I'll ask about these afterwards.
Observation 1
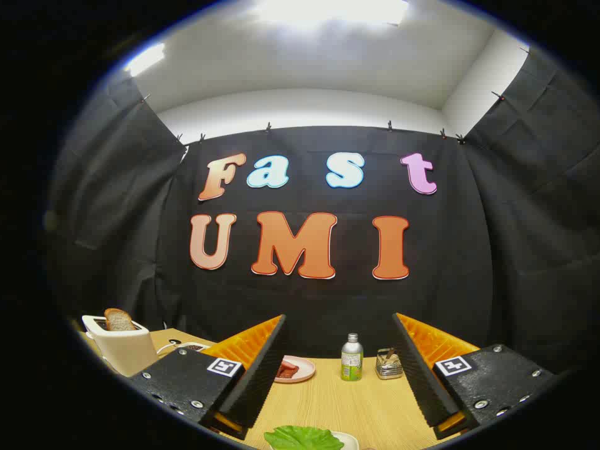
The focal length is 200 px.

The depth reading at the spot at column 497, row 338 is 0.42 meters.
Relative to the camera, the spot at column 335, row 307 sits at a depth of 0.74 meters.
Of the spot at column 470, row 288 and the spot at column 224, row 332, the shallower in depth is the spot at column 470, row 288.
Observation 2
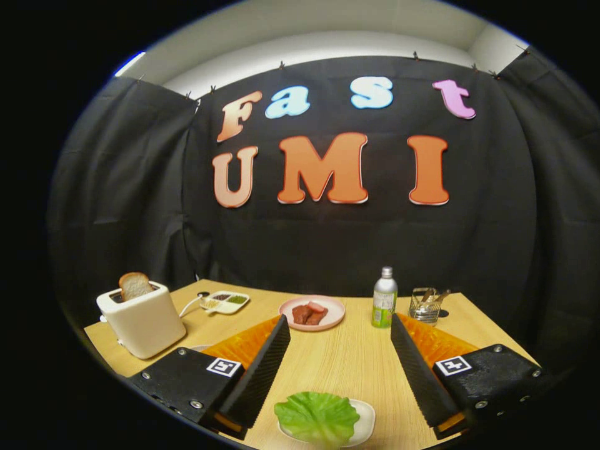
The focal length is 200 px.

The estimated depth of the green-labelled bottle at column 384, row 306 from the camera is 0.42 meters.
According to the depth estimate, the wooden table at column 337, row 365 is 0.31 meters from the camera.
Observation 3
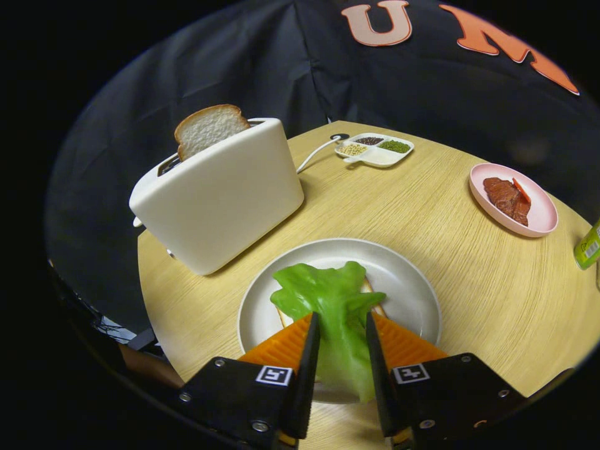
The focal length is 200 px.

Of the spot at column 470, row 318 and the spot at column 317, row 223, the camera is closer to the spot at column 470, row 318.
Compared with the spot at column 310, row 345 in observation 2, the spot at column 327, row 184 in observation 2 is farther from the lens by 0.38 meters.
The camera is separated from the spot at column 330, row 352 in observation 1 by 0.68 meters.
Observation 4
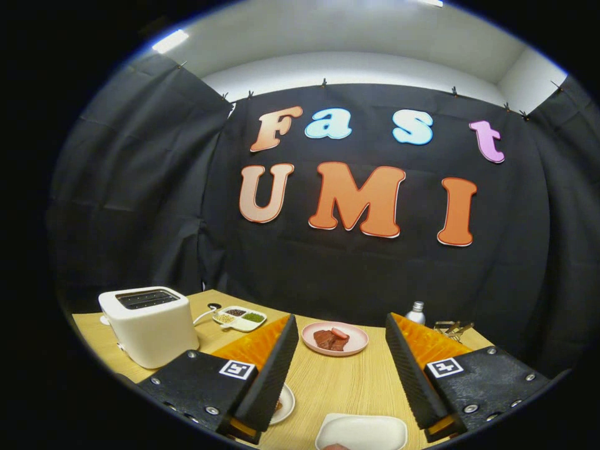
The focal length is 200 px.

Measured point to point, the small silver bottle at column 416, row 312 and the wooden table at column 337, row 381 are 0.26 meters apart.
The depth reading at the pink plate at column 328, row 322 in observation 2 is 0.48 meters.
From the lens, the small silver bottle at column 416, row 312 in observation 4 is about 0.38 meters away.
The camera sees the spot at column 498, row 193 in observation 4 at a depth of 0.53 meters.
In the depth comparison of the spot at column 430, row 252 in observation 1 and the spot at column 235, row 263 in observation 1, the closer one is the spot at column 430, row 252 in observation 1.
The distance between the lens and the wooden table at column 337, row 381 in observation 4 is 0.30 meters.
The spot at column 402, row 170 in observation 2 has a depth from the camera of 0.66 meters.
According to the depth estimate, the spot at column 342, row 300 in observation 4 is 0.76 meters from the camera.
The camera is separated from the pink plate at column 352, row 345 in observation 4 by 0.45 meters.
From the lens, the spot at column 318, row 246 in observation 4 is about 0.83 meters away.
